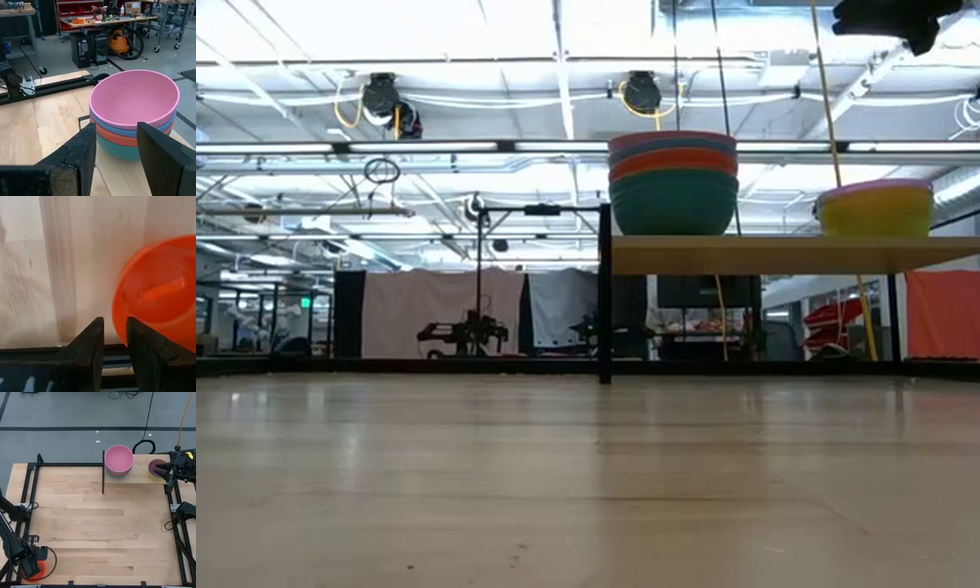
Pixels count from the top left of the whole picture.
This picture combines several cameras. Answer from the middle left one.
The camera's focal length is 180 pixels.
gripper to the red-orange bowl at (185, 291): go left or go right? right
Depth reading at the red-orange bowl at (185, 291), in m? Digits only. 0.198
